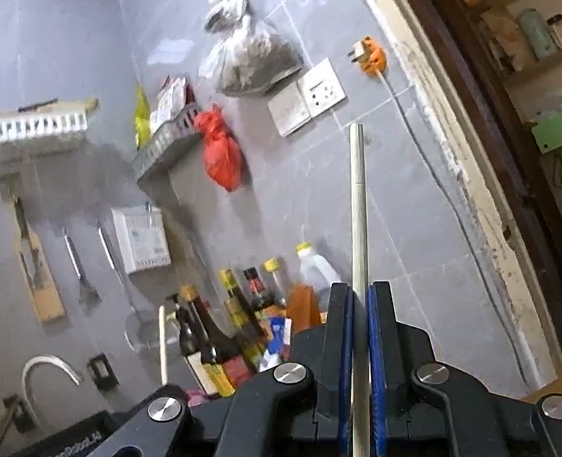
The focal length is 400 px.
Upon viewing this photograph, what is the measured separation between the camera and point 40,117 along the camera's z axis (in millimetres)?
791

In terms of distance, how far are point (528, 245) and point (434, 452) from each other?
688 millimetres

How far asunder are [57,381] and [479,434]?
36.79 inches

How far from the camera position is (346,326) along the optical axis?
104 millimetres

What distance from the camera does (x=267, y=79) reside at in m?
0.743

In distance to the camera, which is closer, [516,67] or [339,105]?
[339,105]

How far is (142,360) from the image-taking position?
912 mm

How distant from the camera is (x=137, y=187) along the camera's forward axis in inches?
41.54

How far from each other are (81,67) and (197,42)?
39.4cm

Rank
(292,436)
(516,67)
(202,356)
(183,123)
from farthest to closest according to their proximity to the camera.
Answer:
(516,67) > (183,123) > (202,356) > (292,436)

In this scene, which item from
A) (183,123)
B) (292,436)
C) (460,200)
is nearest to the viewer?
(292,436)

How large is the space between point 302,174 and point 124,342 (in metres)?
0.581

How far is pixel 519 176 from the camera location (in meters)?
1.108

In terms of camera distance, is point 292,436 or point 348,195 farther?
point 348,195

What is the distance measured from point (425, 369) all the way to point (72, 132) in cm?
97.4

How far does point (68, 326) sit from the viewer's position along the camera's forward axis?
2.688 ft

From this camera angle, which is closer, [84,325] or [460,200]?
[460,200]

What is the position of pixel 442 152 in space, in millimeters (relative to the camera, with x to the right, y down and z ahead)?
(261, -123, 611)

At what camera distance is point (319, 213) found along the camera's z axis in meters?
0.803

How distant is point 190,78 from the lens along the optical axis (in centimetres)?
97.1

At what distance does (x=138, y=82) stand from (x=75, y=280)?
626mm

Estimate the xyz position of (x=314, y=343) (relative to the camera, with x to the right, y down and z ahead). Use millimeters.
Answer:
(8, 28, 98)

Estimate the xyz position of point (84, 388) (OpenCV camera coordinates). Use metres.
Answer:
(-0.459, 0.365, 0.791)
